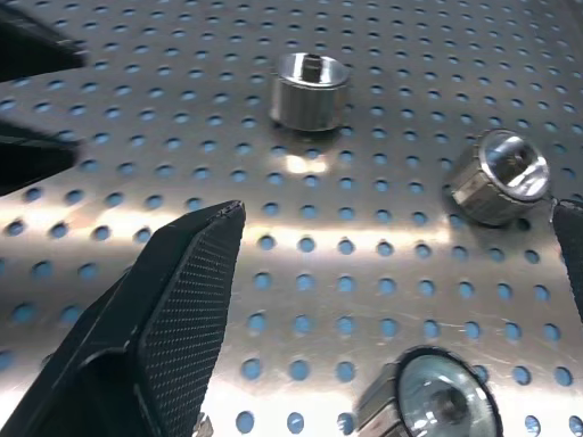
Question: The glossy fluted metal roller near column 501, row 175 width? Answer in a sentence.
Answer: The glossy fluted metal roller near column 501, row 175 has a width of 49 millimeters.

